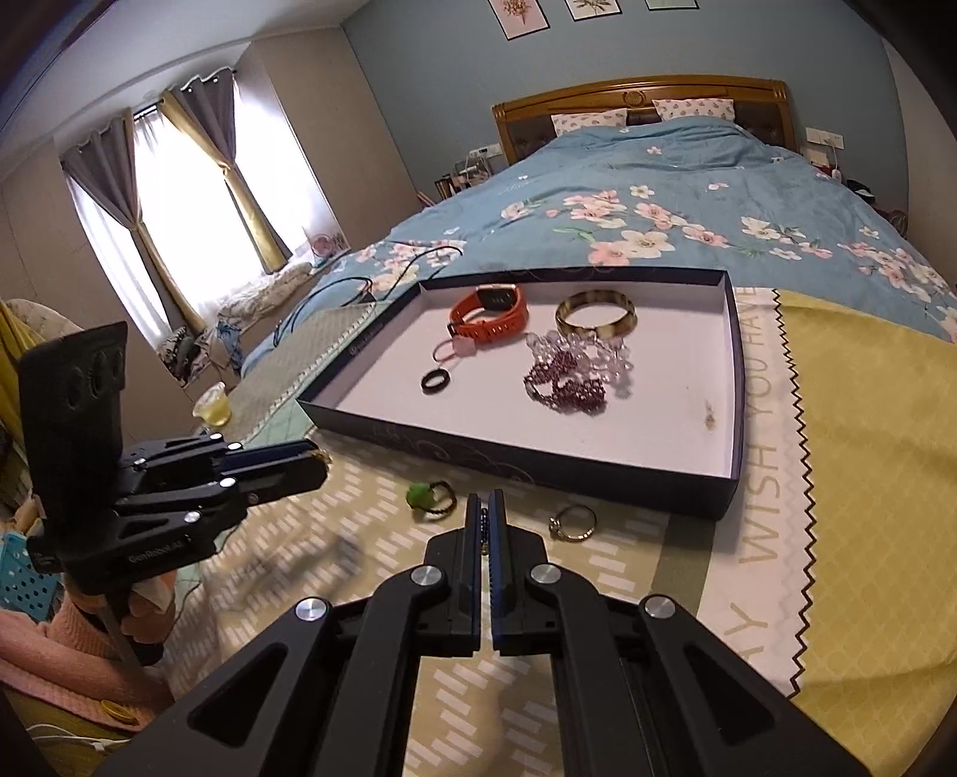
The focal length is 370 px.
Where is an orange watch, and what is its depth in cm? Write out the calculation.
Pixel: (496, 297)
Opposite edges: (448, 325), (526, 302)
Apparent span = √((526 - 448)² + (325 - 302)²) = 81 px
Physical span ≈ 6.6 cm
Distance from the camera = focal length × physical span / apparent span = 370 × 6.6 / 81 = 30.1 cm
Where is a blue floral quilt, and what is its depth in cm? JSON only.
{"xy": [682, 192], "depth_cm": 68.5}
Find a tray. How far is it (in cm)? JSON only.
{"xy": [663, 446], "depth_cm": 17.2}
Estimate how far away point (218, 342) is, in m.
1.679
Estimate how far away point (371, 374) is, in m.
0.319
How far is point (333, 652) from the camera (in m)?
0.061
